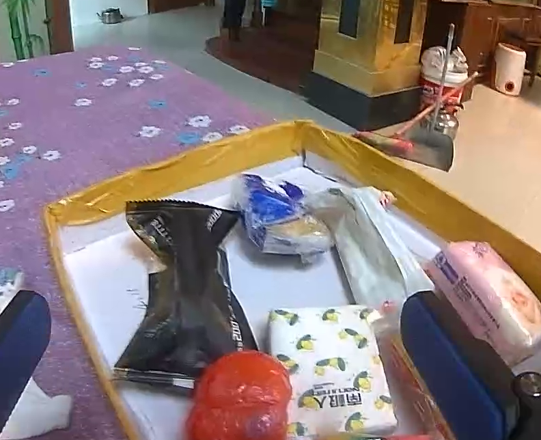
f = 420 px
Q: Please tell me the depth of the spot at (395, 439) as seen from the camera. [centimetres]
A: approx. 14.6 cm
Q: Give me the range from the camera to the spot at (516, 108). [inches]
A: approx. 111.6 in
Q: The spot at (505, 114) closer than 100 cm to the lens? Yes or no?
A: no
